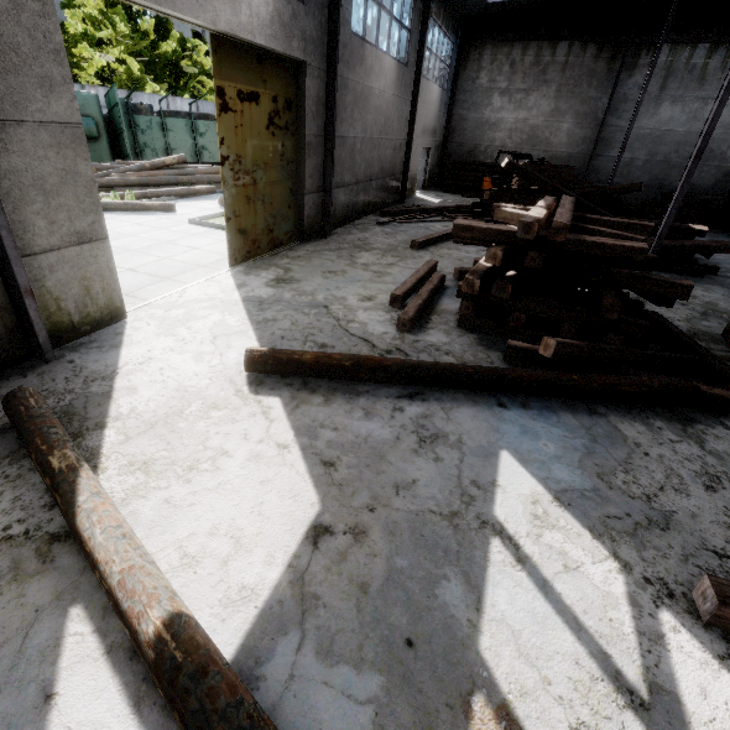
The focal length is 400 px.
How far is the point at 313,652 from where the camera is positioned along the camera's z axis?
93.5 inches

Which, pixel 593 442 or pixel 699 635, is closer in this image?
pixel 699 635

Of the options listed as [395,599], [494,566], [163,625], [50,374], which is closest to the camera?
[163,625]

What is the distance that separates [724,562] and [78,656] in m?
4.54

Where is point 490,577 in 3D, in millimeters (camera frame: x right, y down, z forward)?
(895, 1522, 2894)

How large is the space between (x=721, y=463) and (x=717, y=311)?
19.5ft

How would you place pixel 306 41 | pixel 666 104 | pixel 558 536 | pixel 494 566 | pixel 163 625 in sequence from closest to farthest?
1. pixel 163 625
2. pixel 494 566
3. pixel 558 536
4. pixel 306 41
5. pixel 666 104

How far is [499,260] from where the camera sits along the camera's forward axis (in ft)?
19.3

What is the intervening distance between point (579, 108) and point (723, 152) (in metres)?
7.02

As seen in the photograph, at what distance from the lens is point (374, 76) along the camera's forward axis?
11918 millimetres

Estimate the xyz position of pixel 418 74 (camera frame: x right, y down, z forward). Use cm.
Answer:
(207, -1137, 1539)

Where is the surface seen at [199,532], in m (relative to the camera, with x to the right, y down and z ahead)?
(-1.25, 1.26, 2.96)

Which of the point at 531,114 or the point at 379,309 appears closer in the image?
the point at 379,309

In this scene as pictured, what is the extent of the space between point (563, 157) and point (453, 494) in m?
24.2

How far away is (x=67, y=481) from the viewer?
288cm

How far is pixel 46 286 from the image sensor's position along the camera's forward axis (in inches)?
183

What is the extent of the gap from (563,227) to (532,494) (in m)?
3.64

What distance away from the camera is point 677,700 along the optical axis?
2362mm

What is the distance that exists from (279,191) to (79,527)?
27.1ft

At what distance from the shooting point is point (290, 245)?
10074mm

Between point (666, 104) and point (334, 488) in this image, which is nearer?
point (334, 488)

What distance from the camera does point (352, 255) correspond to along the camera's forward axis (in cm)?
976

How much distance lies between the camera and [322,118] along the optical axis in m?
9.67
